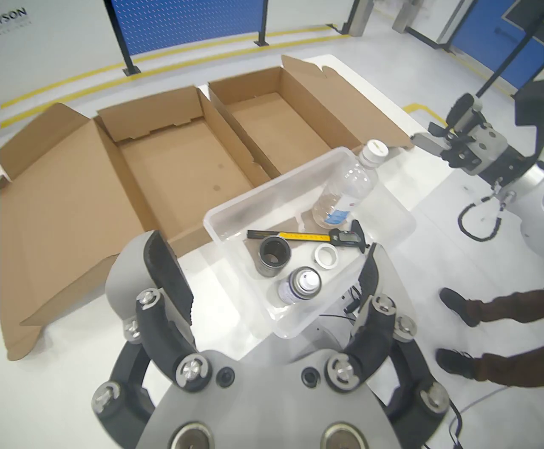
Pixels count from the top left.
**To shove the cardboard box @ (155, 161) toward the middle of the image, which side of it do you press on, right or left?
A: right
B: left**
B

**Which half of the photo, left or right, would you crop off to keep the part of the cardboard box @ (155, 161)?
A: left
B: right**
B

